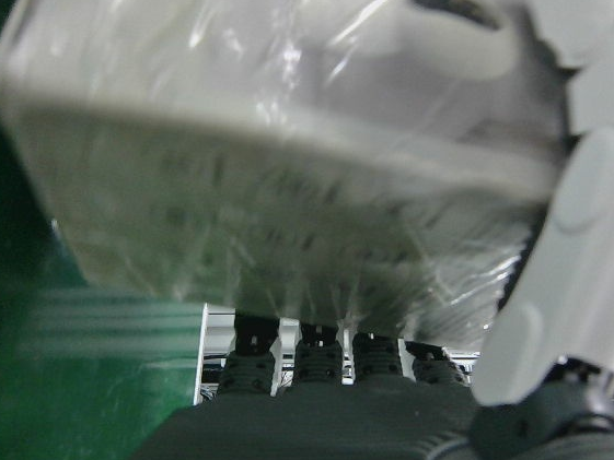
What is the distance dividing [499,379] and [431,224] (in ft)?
0.097

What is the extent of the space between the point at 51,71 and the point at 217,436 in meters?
0.064

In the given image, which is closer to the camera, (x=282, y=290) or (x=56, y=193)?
(x=56, y=193)

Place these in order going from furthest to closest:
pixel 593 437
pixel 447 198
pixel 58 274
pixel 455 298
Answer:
pixel 58 274 > pixel 455 298 > pixel 447 198 > pixel 593 437

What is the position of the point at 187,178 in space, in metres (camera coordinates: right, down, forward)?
(-0.021, -0.009, 0.090)

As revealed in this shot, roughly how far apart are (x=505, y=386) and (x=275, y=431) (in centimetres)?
3.9

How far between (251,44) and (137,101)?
2.0cm

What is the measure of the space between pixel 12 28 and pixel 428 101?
0.066m

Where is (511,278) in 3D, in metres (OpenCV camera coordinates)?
(0.035, 0.008, 0.087)

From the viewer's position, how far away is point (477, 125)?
0.272 ft

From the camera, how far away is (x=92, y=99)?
77 millimetres

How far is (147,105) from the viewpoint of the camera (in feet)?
0.252

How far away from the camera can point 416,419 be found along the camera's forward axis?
91 millimetres

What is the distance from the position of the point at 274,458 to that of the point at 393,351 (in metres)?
0.079

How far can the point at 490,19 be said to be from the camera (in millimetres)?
87

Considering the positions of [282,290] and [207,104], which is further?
[282,290]

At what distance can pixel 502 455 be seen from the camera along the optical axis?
7.2 cm

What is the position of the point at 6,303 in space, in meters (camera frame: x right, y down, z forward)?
(-0.081, 0.020, 0.137)

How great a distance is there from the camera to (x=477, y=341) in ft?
0.476

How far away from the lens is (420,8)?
0.286 feet

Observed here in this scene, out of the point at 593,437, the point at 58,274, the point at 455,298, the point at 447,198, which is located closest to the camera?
the point at 593,437

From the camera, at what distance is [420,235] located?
96 mm
